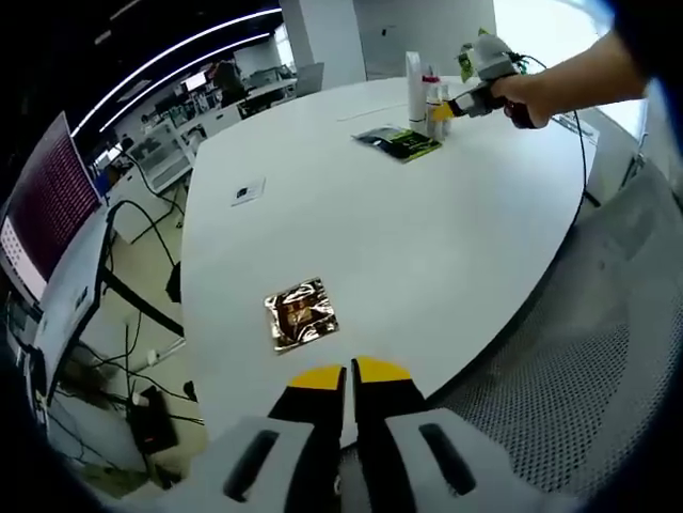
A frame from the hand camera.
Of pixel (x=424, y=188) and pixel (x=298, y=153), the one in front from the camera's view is pixel (x=424, y=188).
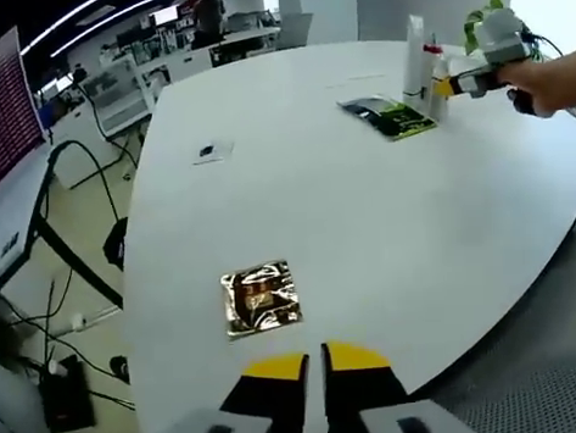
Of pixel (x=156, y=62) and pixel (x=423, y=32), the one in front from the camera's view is pixel (x=423, y=32).
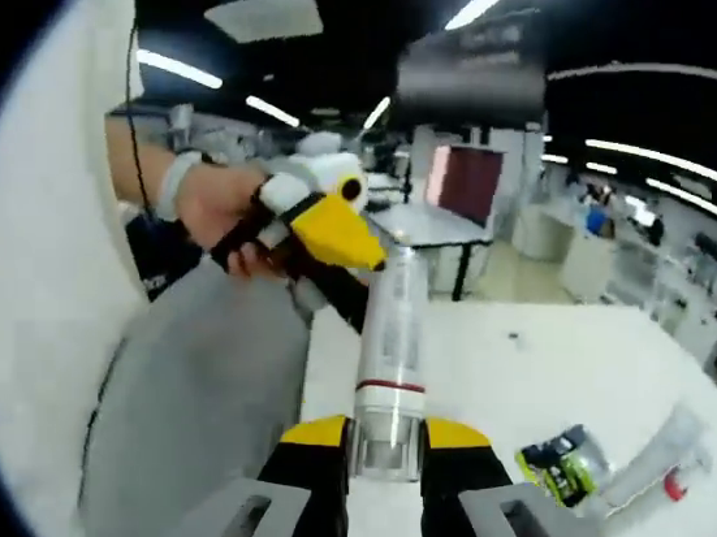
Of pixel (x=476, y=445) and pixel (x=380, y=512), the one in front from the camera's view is pixel (x=476, y=445).
